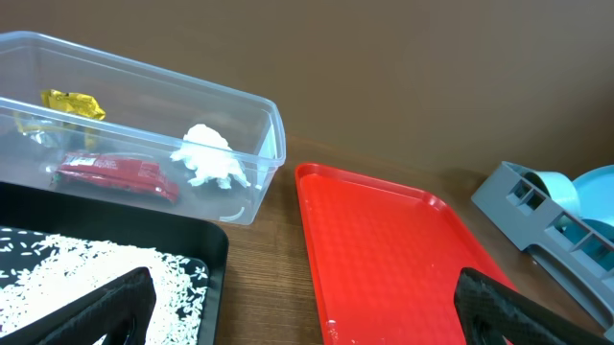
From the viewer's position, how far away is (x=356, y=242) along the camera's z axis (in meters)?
0.407

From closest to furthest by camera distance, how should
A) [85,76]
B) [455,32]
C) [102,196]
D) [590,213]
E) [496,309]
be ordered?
[496,309] → [102,196] → [85,76] → [455,32] → [590,213]

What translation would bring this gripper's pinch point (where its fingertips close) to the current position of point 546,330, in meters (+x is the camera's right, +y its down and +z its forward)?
(0.048, -0.003, -0.034)

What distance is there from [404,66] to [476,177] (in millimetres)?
352

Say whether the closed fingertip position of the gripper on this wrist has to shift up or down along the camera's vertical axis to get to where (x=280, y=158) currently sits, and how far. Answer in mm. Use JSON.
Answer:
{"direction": "up", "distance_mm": 49}

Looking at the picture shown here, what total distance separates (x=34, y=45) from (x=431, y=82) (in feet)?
2.013

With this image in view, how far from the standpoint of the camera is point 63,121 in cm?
25.5

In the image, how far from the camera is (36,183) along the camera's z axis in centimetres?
29.4

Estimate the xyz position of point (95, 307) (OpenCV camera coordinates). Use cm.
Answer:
(-4.8, 3.0, 7.0)

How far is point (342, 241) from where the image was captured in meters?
0.399

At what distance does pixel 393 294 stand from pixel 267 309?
151 mm

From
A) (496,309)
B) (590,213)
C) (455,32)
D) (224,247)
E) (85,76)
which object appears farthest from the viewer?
(590,213)

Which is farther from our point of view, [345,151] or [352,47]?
[345,151]

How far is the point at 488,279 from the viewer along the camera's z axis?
8.2 cm

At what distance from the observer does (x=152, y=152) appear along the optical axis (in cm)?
28.6

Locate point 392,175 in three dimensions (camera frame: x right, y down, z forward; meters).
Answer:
(0.174, 0.005, 0.640)

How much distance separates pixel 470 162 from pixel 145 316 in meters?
0.765

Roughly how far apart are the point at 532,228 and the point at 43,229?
0.685m

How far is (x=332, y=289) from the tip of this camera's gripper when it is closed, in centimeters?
24.8

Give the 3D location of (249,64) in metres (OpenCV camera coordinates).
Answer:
(-0.102, -0.191, 0.546)

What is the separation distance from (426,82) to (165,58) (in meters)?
0.479

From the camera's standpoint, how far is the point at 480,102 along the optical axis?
643 millimetres

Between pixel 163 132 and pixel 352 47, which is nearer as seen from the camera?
pixel 163 132

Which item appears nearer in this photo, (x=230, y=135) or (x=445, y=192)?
(x=230, y=135)

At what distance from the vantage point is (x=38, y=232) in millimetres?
262

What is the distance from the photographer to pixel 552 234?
1.695ft

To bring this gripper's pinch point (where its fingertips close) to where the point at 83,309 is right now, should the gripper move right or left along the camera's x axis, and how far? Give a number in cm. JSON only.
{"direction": "left", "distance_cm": 4.8}
